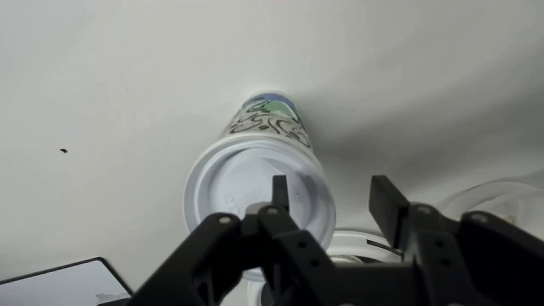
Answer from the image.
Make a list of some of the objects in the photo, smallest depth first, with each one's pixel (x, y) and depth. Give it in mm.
white paper cup: [267, 137], 171 mm
clear plastic cup: [521, 205], 334 mm
white round container: [346, 246], 352 mm
black-framed tablet: [93, 281], 431 mm

